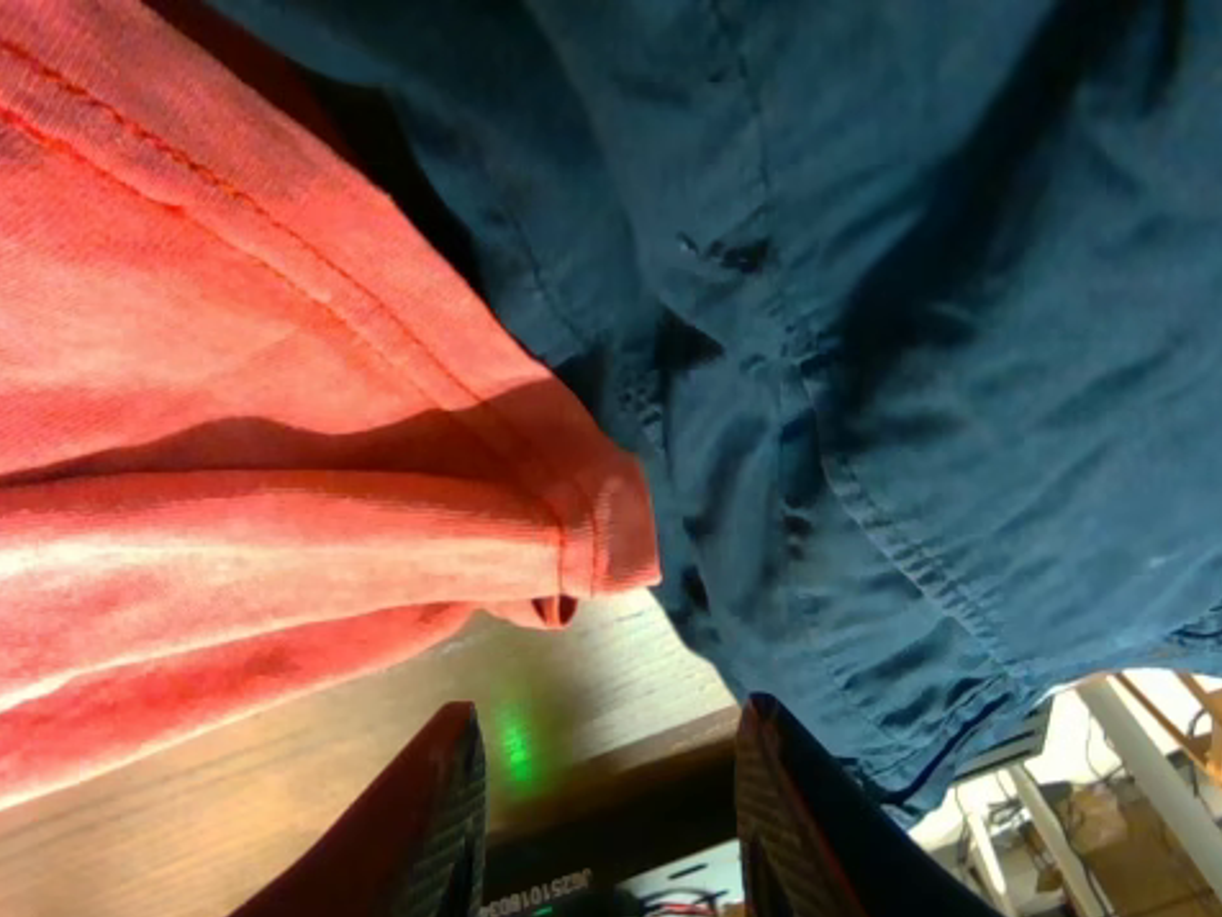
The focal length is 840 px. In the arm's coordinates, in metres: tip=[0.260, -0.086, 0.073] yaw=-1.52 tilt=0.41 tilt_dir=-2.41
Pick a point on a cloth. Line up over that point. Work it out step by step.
Cloth: pixel (193, 450)
Where the gripper would land: (500, 393)
Gap right in the picture ≈ -0.053 m
Gap up in the picture ≈ -0.005 m
Picture right, in the arm's axes = (cos(yaw), sin(yaw)) = (cos(-1.52), sin(-1.52)) = (0.051, -0.999)
Picture up, in the arm's axes = (-sin(yaw), cos(yaw)) = (0.999, 0.051)
Move = gap right · picture right + gap up · picture up = -0.053 · (0.051, -0.999) + (-0.005) · (0.999, 0.051) = (-0.008, 0.053) m
Target = tip + move = (0.260, -0.086) + (-0.008, 0.053) = (0.252, -0.033) m
Length of the move = √((-0.008)² + 0.053²) = 0.054 m
Already lined up (within 0.02 m)? 0.054 ≥ 0.02, so no
